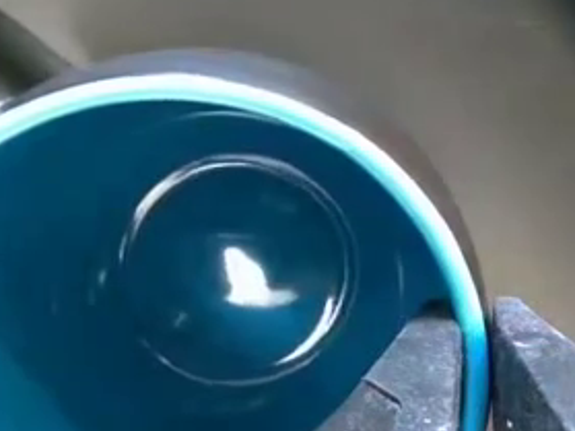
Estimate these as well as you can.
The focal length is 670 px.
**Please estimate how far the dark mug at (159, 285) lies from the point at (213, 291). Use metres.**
approx 0.011 m

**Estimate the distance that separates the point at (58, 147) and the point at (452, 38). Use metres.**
Estimated: 0.153 m.

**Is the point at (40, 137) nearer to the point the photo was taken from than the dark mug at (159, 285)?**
yes

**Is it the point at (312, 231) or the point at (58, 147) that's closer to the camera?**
The point at (58, 147) sits closer.

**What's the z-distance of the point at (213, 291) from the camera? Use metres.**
Depth: 0.155 m.

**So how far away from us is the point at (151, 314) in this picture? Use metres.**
It's about 0.155 m away.

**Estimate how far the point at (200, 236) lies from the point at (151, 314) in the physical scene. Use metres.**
My estimate is 0.020 m.

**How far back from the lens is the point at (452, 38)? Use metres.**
About 0.229 m from the camera.

